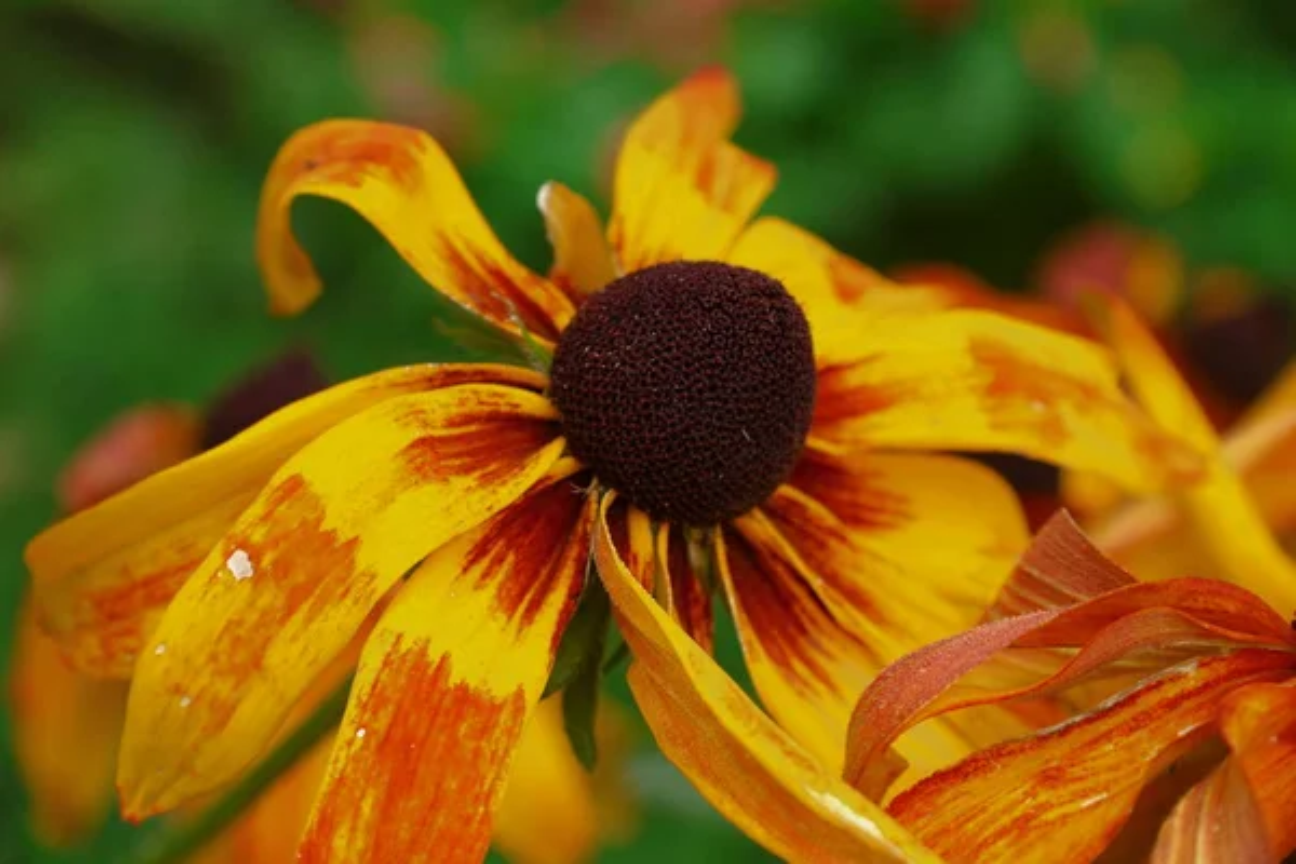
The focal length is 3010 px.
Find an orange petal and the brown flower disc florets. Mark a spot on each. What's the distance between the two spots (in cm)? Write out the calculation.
Orange petal: at (191, 517), depth: about 21.7 cm
Brown flower disc florets: at (687, 387), depth: about 22.7 cm
Difference in the image plane: about 3.7 cm
Depth difference = 22.7 - 21.7 = 1.0 cm
Distance = sqrt(difference in the image plane^2 + depth difference^2) = sqrt(3.7^2 + 1.0^2) = 3.8 cm
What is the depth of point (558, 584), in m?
0.22
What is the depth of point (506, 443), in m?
0.23
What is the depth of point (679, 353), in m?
0.23
